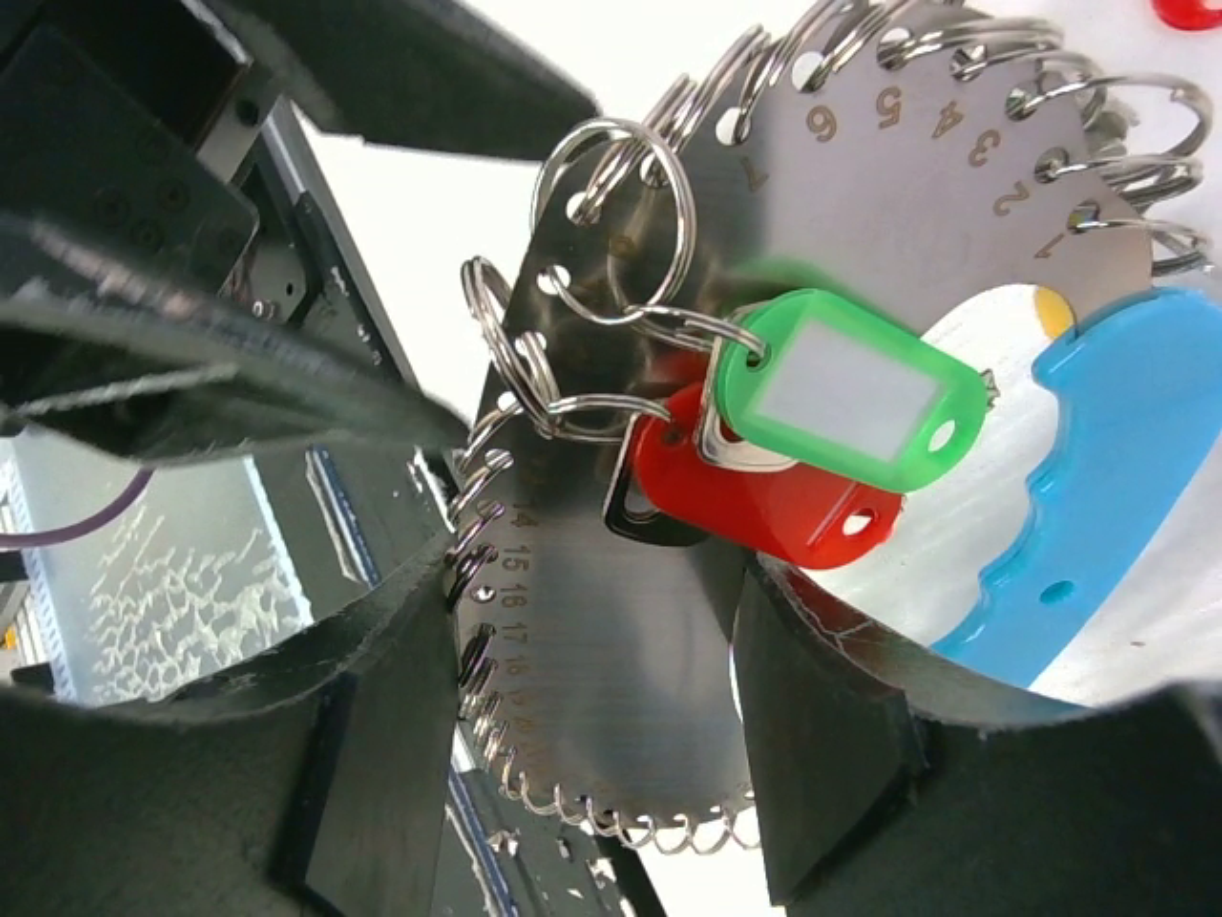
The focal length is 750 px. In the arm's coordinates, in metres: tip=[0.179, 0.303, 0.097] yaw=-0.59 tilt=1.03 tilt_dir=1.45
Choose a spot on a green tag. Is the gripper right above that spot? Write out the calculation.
Green tag: pixel (850, 396)
Going straight down, the gripper lands at: (779, 512)
Error right in the image ≈ 0.054 m
Error up in the image ≈ 0.027 m
Image right, in the arm's axes = (cos(yaw), sin(yaw)) = (cos(-0.59), sin(-0.59)) = (0.831, -0.556)
Image up, in the arm's axes = (-sin(yaw), cos(yaw)) = (0.556, 0.831)
Move = error right × image right + error up × image up = 0.054 × (0.831, -0.556) + 0.027 × (0.556, 0.831) = (0.060, -0.008) m
Goal = tip + move = (0.179, 0.303) + (0.060, -0.008) = (0.239, 0.295) m
Length of the move = √(0.060² + (-0.008)²) = 0.061 m
Lined up (within 0.02 m)? 0.061 ≥ 0.02, so no
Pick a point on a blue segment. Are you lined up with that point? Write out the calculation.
Blue segment: pixel (1135, 381)
Going straight down, the gripper lands at: (779, 512)
Error right in the image ≈ 0.087 m
Error up in the image ≈ 0.030 m
Image right, in the arm's axes = (cos(yaw), sin(yaw)) = (cos(-0.59), sin(-0.59)) = (0.831, -0.556)
Image up, in the arm's axes = (-sin(yaw), cos(yaw)) = (0.556, 0.831)
Move = error right × image right + error up × image up = 0.087 × (0.831, -0.556) + 0.030 × (0.556, 0.831) = (0.089, -0.023) m
Goal = tip + move = (0.179, 0.303) + (0.089, -0.023) = (0.268, 0.280) m
Length of the move = √(0.089² + (-0.023)²) = 0.092 m
Lined up (within 0.02 m)? 0.092 ≥ 0.02, so no
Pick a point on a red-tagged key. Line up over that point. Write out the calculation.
Red-tagged key: pixel (808, 516)
Going straight down, the gripper lands at: (779, 512)
Error right in the image ≈ 0.045 m
Error up in the image ≈ 0.008 m
Image right, in the arm's axes = (cos(yaw), sin(yaw)) = (cos(-0.59), sin(-0.59)) = (0.831, -0.556)
Image up, in the arm's axes = (-sin(yaw), cos(yaw)) = (0.556, 0.831)
Move = error right × image right + error up × image up = 0.045 × (0.831, -0.556) + 0.008 × (0.556, 0.831) = (0.042, -0.018) m
Goal = tip + move = (0.179, 0.303) + (0.042, -0.018) = (0.221, 0.285) m
Length of the move = √(0.042² + (-0.018)²) = 0.046 m
Lined up already (within 0.02 m)? 0.046 ≥ 0.02, so no
